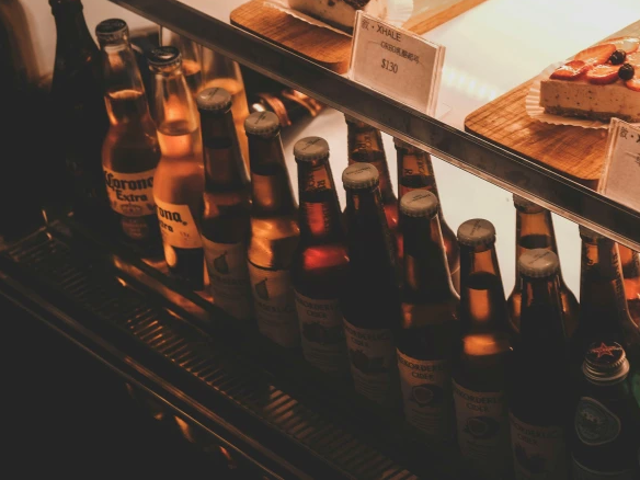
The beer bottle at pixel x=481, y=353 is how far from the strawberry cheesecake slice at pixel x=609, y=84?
0.219 metres
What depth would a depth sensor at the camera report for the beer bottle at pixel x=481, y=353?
1.185 metres
